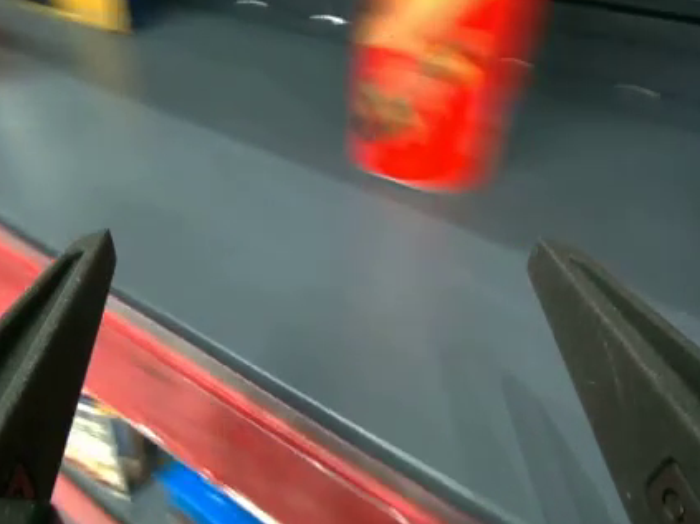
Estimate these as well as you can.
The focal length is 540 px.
- Work out how far the spot at [518, 519] is from the camera's viewpoint. A rough figure will do. Reply in plain English.
- The spot at [518, 519] has a depth from the camera of 0.17m.
- Compute the depth of the spot at [252, 189] in camera coordinates. A rough figure will do. Reply in plain English.
- The depth of the spot at [252, 189] is 0.30m.
- Quick one: depth of the shelf @ [255, 300]? A rough figure will do. Reply in plain English.
- The shelf @ [255, 300] is at a depth of 0.23m.
- How far away does the spot at [171, 240] sit from the point where this was shot? A rough figure will do. Reply in plain English.
- The spot at [171, 240] appears at a camera distance of 0.26m.
- Let me know how far beyond the spot at [197, 414] the spot at [310, 262] sits along the viewing direction. A rough figure will do. Reply in plain English.
- The offset in depth of the spot at [310, 262] relative to the spot at [197, 414] is 0.05m.
